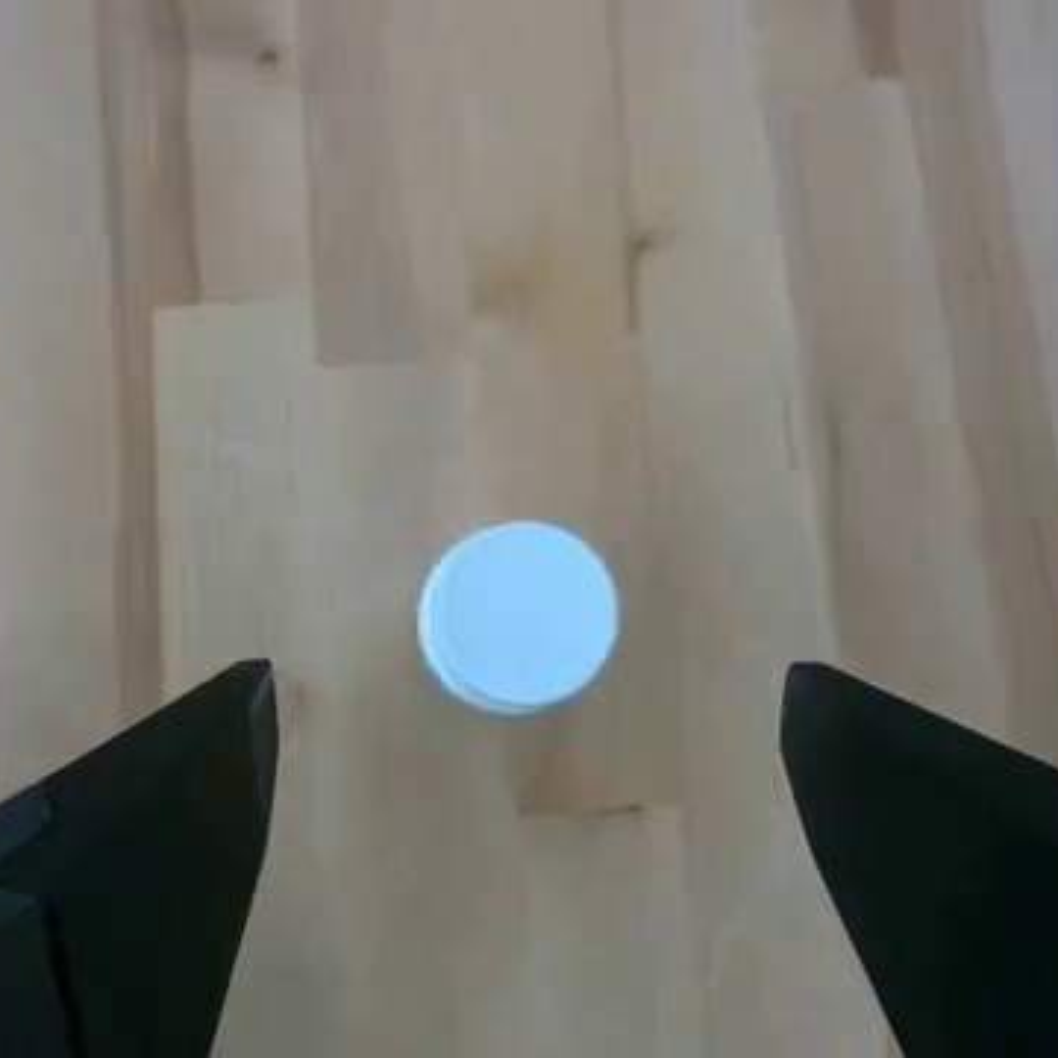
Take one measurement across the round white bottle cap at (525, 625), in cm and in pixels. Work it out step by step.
Actual span ≈ 3.6 cm
Endpoints: (451, 551), (586, 686)
Apparent span = √((586 - 451)² + (686 - 551)²) = 191 px
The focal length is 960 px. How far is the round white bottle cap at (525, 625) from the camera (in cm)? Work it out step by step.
Depth = focal length · actual span / apparent span = 960 · 3.6 / 191 = 18.1 cm
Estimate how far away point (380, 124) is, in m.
0.27
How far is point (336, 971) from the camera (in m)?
0.24
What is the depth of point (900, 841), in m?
0.08
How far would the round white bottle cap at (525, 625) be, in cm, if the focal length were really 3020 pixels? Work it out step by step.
Depth = focal length · actual span / apparent span = 3020 · 3.6 / 191 = 56.9 cm
